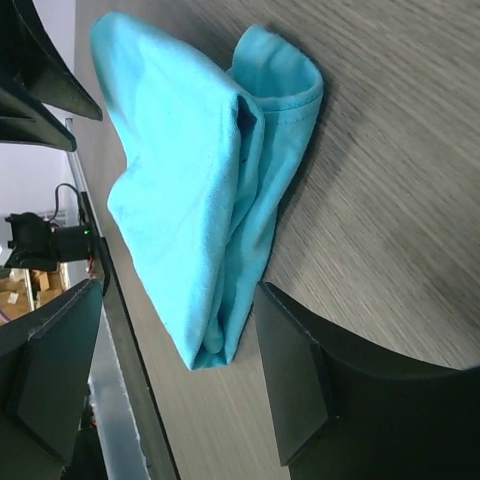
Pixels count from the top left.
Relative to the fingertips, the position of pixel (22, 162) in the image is higher.
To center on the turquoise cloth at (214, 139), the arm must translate right.
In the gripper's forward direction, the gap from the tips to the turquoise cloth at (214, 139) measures 3 in.
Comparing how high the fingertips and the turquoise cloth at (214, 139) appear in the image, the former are lower.
